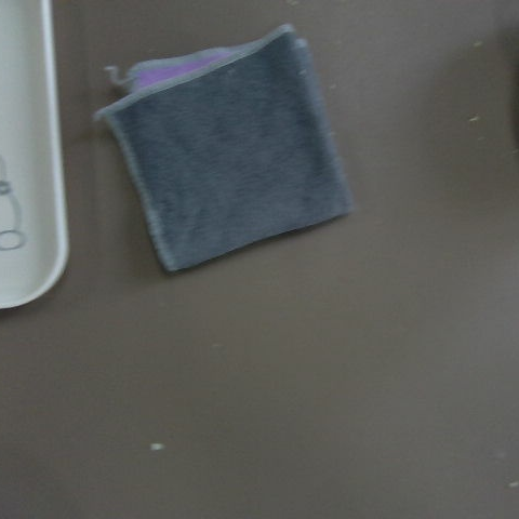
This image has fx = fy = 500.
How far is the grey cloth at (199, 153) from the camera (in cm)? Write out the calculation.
Physical span ≈ 12.6 cm
Edge pixels: (132, 176), (322, 112)
Span in the image = √((322 - 132)² + (176 - 112)²) = 200 px
Depth = focal length × physical span / span in the image = 500 × 12.6 / 200 = 31.5 cm
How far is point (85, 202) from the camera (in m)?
0.32
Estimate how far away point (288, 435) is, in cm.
31.3
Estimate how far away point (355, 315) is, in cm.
31.9
